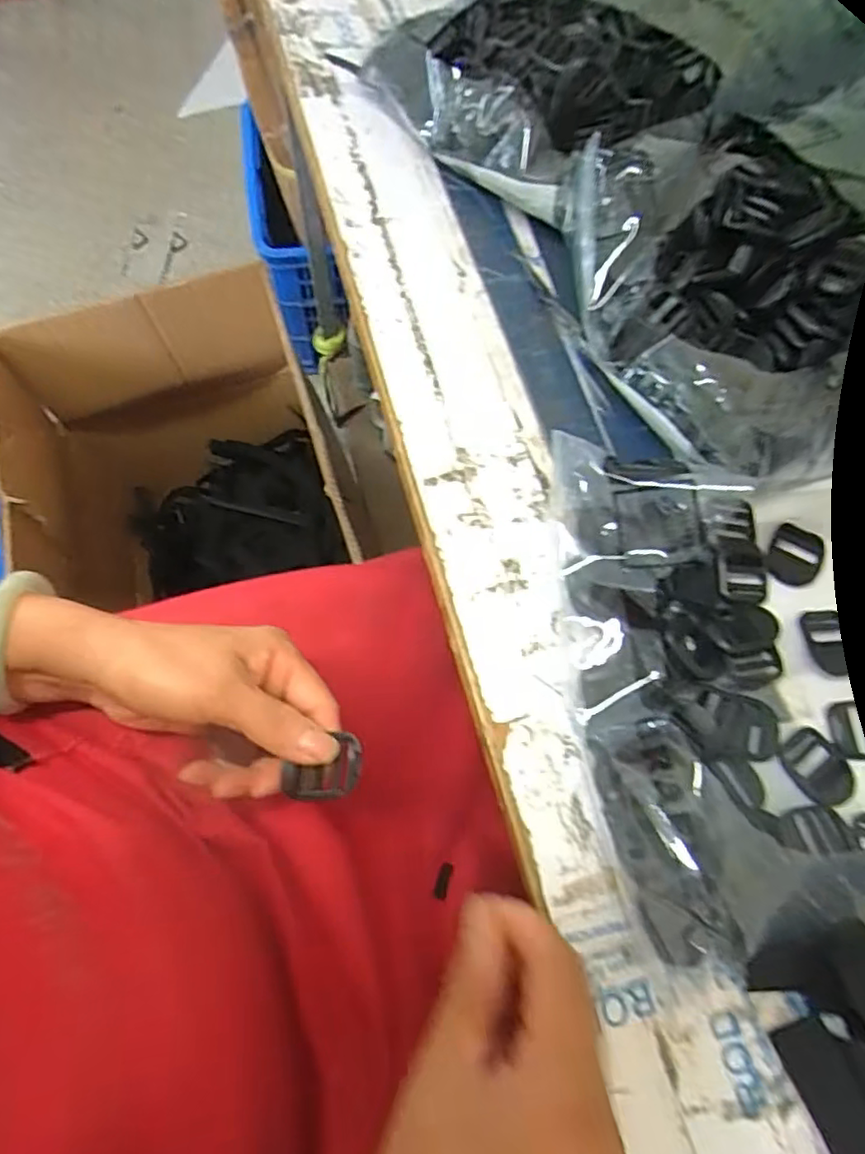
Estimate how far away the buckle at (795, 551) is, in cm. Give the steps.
Edge pixels: (806, 530), (782, 584)
Physical span ≈ 3.6 cm
Span in pixels = √((806 - 782)² + (584 - 530)²) = 59 px
Focal length ≈ 630 px
Depth = focal length · physical span / span in pixels = 630 · 3.6 / 59 = 38.4 cm
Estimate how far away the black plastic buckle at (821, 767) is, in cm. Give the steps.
Edge pixels: (788, 737), (846, 801)
Physical span ≈ 4.6 cm
Span in pixels = √((846 - 788)² + (801 - 737)²) = 86 px
Depth = focal length · physical span / span in pixels = 630 · 4.6 / 86 = 33.7 cm
